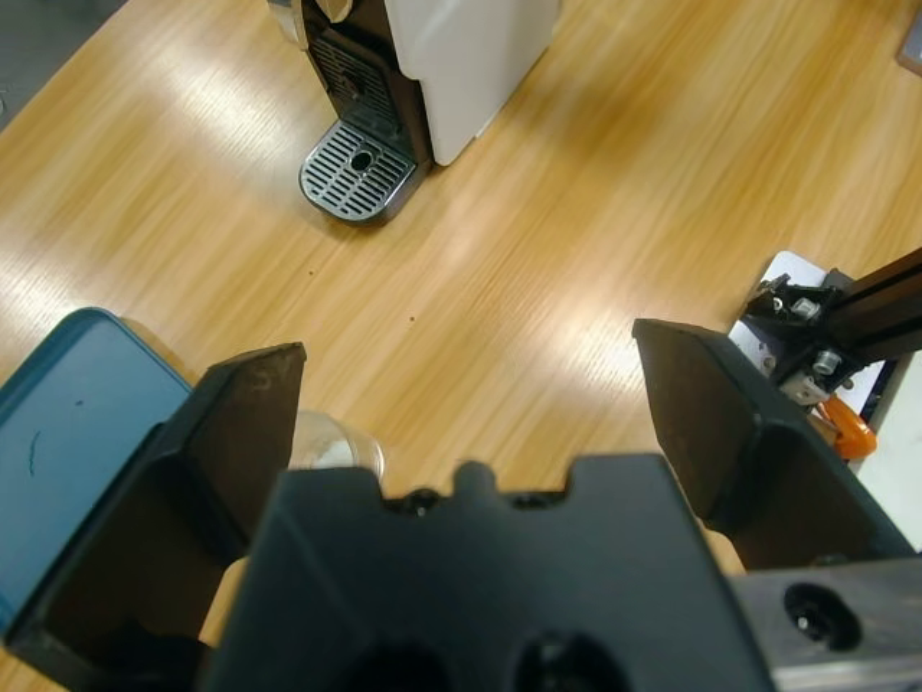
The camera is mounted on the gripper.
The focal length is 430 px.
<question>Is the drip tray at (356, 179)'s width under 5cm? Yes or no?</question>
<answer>no</answer>
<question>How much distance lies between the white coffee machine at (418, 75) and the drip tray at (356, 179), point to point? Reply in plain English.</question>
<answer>Best guess: 10.4cm.</answer>
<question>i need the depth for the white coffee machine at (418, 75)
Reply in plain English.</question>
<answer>The white coffee machine at (418, 75) sits about 27.2cm away.</answer>
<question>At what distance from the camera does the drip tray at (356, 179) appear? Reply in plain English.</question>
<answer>I'd estimate 35.1cm.</answer>
